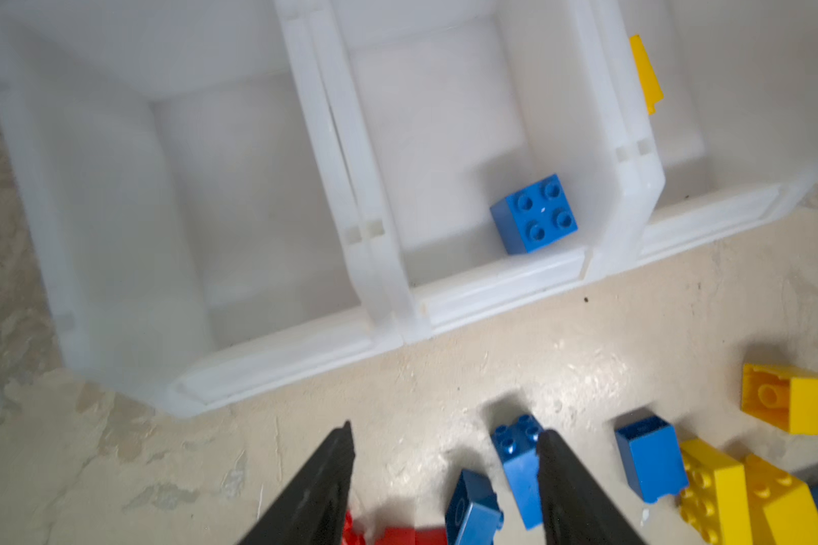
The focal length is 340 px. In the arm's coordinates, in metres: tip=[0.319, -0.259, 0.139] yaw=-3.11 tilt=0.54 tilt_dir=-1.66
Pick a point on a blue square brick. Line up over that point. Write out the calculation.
Blue square brick: at (515, 440)
Where the gripper would land: (429, 356)
Error right in the picture ≈ 0.052 m
Error up in the picture ≈ -0.044 m
Picture right, in the arm's axes = (cos(yaw), sin(yaw)) = (cos(-3.11), sin(-3.11)) = (-1.000, -0.032)
Picture up, in the arm's axes = (-sin(yaw), cos(yaw)) = (0.032, -1.000)
Move = error right × picture right + error up × picture up = 0.052 × (-1.000, -0.032) + (-0.044) × (0.032, -1.000) = (-0.053, 0.042) m
New position = tip + move = (0.319, -0.259) + (-0.053, 0.042) = (0.266, -0.217) m
Distance to move = √((-0.053)² + 0.042²) = 0.068 m
Lined up to begin with (within 0.02 m)? 0.068 ≥ 0.02, so no
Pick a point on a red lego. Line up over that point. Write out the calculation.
Red lego: at (353, 541)
Where the gripper would land: (429, 356)
Error right in the picture ≈ -0.044 m
Error up in the picture ≈ -0.099 m
Picture right, in the arm's axes = (cos(yaw), sin(yaw)) = (cos(-3.11), sin(-3.11)) = (-1.000, -0.032)
Picture up, in the arm's axes = (-sin(yaw), cos(yaw)) = (0.032, -1.000)
Move = error right × picture right + error up × picture up = -0.044 × (-1.000, -0.032) + (-0.099) × (0.032, -1.000) = (0.041, 0.100) m
New position = tip + move = (0.319, -0.259) + (0.041, 0.100) = (0.360, -0.159) m
Distance to move = √(0.041² + 0.100²) = 0.108 m
Lined up to begin with (within 0.02 m)? 0.108 ≥ 0.02, so no
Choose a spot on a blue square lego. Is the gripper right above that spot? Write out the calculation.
Blue square lego: at (648, 442)
Where the gripper would land: (429, 356)
Error right in the picture ≈ 0.137 m
Error up in the picture ≈ -0.049 m
Picture right, in the arm's axes = (cos(yaw), sin(yaw)) = (cos(-3.11), sin(-3.11)) = (-1.000, -0.032)
Picture up, in the arm's axes = (-sin(yaw), cos(yaw)) = (0.032, -1.000)
Move = error right × picture right + error up × picture up = 0.137 × (-1.000, -0.032) + (-0.049) × (0.032, -1.000) = (-0.139, 0.045) m
New position = tip + move = (0.319, -0.259) + (-0.139, 0.045) = (0.180, -0.214) m
Distance to move = √((-0.139)² + 0.045²) = 0.146 m
Lined up (within 0.02 m)? 0.146 ≥ 0.02, so no
